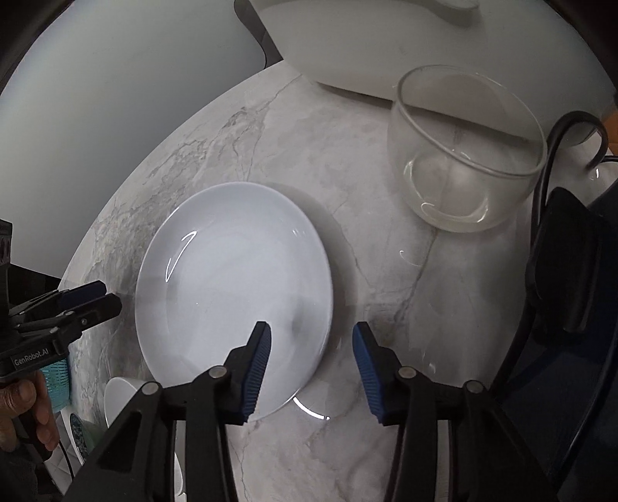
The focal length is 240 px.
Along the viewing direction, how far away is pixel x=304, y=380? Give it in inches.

It's roughly 5.4 inches from the lens.

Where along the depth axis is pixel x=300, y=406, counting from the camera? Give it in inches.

5.6 inches from the camera.

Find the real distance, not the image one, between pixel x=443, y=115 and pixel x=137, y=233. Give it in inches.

I get 13.4 inches.

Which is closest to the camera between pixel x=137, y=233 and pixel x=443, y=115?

Going with pixel x=443, y=115.

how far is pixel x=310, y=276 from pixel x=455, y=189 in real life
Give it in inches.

I get 4.6 inches.

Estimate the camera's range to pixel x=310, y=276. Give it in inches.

Maybe 6.1 inches.

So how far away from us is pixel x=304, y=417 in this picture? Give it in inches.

Pixel x=304, y=417 sits about 5.4 inches away.

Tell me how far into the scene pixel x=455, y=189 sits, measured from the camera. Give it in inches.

The camera is 5.2 inches from pixel x=455, y=189.

